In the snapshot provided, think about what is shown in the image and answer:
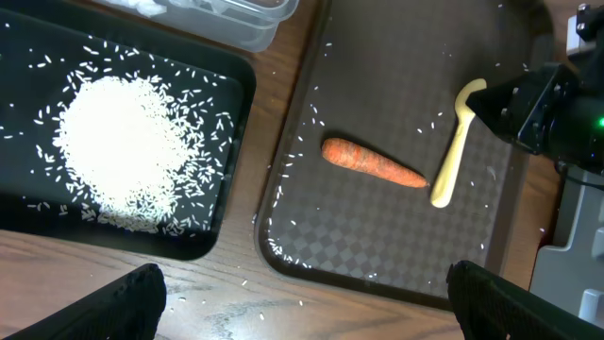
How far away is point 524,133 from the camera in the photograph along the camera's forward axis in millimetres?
250

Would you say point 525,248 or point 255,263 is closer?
point 255,263

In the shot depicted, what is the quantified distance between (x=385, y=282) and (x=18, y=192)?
1.204ft

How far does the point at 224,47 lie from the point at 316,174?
6.32 inches

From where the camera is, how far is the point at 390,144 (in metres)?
0.347

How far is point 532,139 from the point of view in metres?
0.255

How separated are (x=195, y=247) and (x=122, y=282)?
0.234m

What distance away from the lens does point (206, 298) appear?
11.89 inches

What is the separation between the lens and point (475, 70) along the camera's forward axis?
375mm

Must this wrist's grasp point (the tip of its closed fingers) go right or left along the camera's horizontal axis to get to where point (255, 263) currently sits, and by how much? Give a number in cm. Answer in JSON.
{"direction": "left", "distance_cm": 4.9}

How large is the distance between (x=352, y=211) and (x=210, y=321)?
0.183m

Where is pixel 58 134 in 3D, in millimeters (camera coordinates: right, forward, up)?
(-222, 275, 33)

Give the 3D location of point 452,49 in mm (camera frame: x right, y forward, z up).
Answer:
(179, 369, 147)

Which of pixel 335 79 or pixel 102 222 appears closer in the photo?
pixel 102 222

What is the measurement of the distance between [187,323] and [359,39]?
34.7 cm

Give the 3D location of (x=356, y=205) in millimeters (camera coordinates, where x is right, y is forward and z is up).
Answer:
(57, 337, -38)

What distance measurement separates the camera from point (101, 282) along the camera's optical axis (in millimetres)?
281

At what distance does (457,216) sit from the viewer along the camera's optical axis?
0.365 meters

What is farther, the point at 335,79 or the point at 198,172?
the point at 335,79

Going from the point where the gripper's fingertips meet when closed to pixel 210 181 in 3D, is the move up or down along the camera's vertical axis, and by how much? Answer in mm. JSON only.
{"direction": "up", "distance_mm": 23}

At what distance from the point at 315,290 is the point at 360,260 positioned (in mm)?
59

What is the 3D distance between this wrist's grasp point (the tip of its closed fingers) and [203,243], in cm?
23.1

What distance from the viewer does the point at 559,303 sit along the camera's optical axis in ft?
1.163

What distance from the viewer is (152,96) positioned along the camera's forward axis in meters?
0.293

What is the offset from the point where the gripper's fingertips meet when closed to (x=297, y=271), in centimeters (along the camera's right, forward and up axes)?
(-0.6, 22.5, -7.1)
